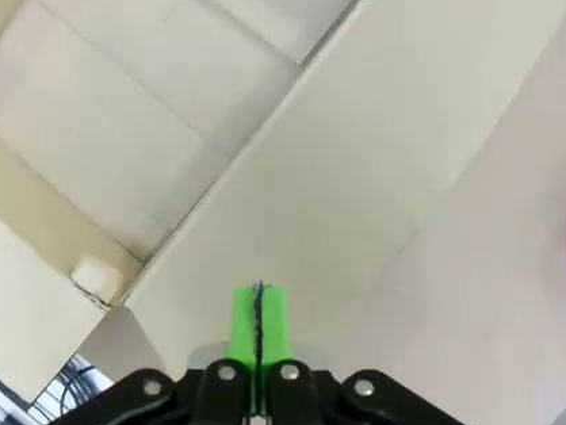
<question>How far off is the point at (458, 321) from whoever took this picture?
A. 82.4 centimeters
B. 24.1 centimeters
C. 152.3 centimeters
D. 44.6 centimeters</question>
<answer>D.</answer>
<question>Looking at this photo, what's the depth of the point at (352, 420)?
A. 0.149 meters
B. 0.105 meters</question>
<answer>B.</answer>
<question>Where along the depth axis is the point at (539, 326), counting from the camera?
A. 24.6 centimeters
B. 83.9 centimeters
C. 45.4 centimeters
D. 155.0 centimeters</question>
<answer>C.</answer>
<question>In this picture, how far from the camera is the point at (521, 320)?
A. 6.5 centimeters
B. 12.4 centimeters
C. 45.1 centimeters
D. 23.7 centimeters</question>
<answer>C.</answer>
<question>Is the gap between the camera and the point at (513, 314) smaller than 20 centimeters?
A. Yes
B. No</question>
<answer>B.</answer>
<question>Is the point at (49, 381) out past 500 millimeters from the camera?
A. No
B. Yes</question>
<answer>A.</answer>
